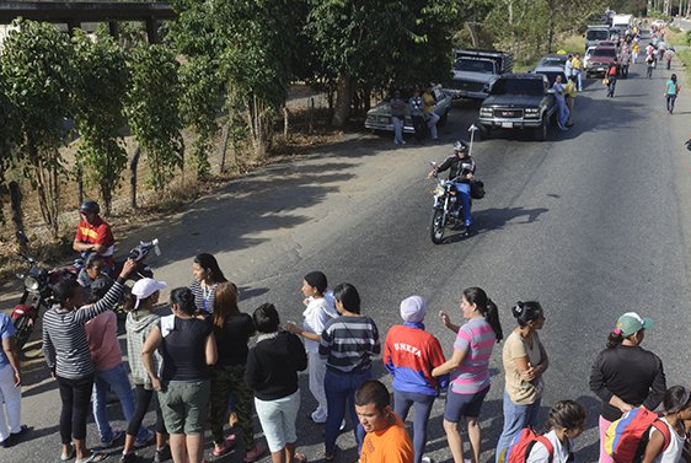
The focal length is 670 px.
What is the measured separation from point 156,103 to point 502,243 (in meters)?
7.22

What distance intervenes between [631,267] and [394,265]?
12.0 ft

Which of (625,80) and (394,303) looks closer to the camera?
(394,303)

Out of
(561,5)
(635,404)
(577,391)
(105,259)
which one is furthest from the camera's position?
(561,5)

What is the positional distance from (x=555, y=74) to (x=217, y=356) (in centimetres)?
2494

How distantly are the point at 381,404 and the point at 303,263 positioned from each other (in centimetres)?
680

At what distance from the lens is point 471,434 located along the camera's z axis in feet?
17.9

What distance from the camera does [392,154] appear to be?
1876 centimetres

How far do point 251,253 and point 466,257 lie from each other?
353cm

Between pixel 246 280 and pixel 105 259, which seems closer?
pixel 105 259

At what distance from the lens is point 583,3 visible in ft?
182

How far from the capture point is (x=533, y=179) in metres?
15.7

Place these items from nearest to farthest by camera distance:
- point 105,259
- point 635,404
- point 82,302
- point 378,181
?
point 635,404
point 82,302
point 105,259
point 378,181

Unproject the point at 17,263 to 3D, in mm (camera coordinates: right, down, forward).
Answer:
(-5061, 492, 10536)

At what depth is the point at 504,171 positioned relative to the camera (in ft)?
54.5

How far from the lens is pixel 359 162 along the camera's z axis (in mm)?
17792

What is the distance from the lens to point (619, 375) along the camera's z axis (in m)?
4.81

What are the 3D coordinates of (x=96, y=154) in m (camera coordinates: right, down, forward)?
(-4.50, -1.40, 12.25)

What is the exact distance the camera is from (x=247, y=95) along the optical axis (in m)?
17.0

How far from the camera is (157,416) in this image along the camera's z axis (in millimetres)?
5912

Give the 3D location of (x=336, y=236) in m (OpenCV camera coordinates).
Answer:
(-0.16, 0.09, 11.95)

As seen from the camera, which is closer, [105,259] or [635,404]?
[635,404]

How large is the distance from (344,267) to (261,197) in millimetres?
4698
